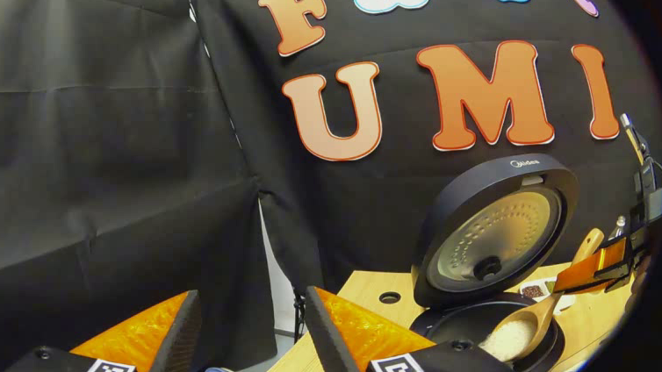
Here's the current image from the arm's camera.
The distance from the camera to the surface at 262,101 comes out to 37.7 inches.
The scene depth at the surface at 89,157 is 17.3 inches.
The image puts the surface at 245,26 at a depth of 34.2 inches.
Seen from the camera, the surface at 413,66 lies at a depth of 27.7 inches.
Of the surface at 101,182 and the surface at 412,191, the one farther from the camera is the surface at 412,191.
